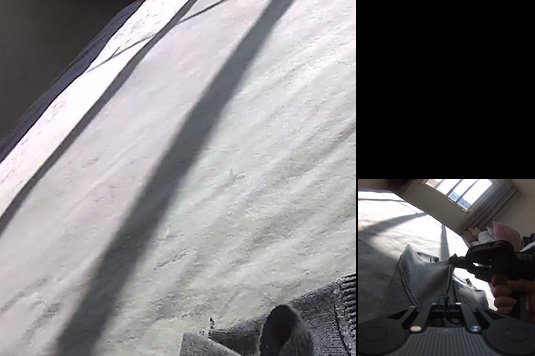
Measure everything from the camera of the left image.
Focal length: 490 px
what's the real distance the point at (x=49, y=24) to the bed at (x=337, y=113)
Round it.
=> 185 cm
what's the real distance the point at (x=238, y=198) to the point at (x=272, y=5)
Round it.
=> 50 cm
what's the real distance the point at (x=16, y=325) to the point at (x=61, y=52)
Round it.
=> 175 cm
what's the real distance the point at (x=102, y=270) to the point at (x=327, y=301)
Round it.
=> 23 cm
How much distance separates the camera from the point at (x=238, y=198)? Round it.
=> 38 cm
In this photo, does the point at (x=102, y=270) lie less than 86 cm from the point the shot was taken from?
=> yes
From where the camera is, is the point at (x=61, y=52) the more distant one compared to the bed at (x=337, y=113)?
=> yes
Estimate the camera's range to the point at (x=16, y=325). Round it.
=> 44 cm
